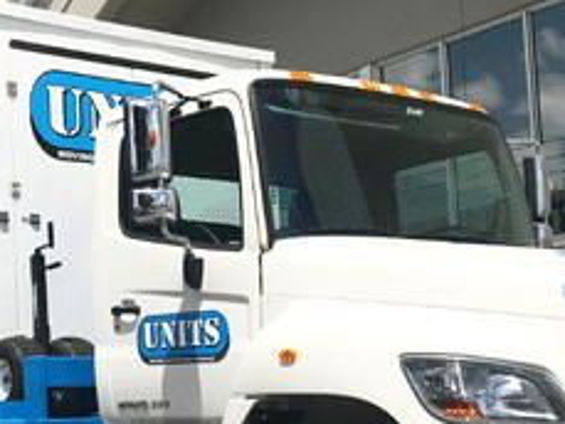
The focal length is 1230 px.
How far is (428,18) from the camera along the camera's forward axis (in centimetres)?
1555

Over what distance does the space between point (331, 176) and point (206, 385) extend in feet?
3.95

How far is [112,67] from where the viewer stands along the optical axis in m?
8.06

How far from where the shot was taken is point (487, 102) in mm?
14952

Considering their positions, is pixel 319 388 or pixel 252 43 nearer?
pixel 319 388

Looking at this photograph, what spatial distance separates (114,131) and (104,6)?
12.5 meters

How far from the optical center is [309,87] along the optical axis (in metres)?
6.31

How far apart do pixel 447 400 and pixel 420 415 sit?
122mm

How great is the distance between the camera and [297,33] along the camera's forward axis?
17546mm

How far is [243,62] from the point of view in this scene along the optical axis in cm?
893

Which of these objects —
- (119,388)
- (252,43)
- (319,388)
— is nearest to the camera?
(319,388)

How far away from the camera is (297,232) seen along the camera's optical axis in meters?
5.86

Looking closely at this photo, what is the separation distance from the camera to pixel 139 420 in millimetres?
6392

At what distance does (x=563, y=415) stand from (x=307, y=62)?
12.9 m

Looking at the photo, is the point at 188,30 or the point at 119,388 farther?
the point at 188,30

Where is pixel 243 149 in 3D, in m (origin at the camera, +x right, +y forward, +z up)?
(-0.19, 5.98, 0.30)

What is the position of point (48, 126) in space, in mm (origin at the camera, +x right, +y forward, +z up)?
(-1475, 7668, 539)

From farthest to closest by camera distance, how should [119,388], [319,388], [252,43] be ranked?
[252,43] → [119,388] → [319,388]

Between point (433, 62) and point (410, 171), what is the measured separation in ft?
30.9

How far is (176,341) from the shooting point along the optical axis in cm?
617

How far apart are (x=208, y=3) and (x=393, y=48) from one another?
4.37 m

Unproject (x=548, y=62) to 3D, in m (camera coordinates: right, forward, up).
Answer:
(2.93, 14.23, 1.65)
